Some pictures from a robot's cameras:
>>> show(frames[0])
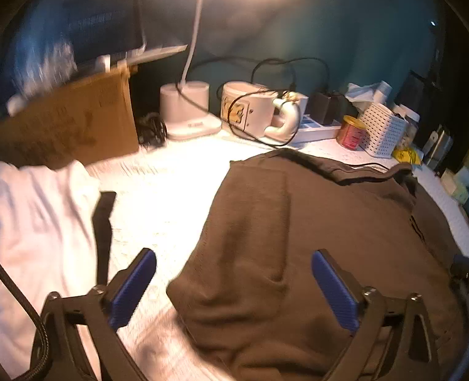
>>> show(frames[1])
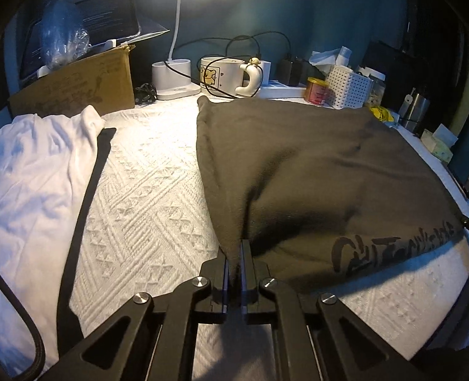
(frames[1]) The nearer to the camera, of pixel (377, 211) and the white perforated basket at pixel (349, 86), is pixel (377, 211).
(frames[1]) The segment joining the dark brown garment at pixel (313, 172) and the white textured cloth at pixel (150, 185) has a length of 16.4 centimeters.
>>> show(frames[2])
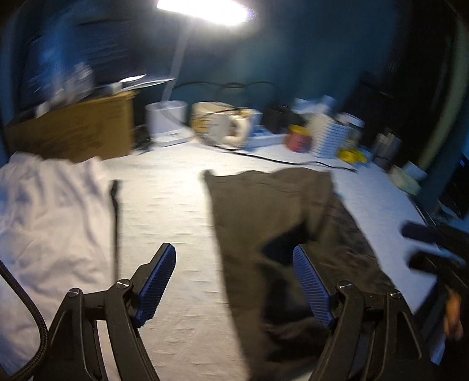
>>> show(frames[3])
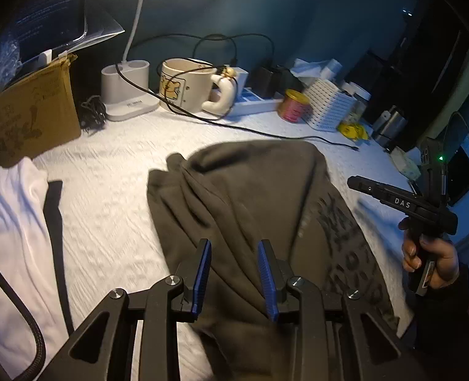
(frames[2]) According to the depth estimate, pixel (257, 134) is 45.6 centimeters from the camera.
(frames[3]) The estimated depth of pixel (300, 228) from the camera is 18.7 centimeters.
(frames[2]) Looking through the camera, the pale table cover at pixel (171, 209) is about 26.1 centimeters away.
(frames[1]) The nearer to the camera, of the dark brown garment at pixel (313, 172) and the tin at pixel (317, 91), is the dark brown garment.
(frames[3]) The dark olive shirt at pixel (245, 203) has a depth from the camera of 18.1 centimeters.
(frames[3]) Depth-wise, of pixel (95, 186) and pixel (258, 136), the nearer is pixel (95, 186).
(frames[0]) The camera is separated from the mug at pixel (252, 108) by 27.6 centimeters.
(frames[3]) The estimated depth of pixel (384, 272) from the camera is 21.2 centimeters.
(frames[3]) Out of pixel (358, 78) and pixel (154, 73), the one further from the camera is pixel (358, 78).
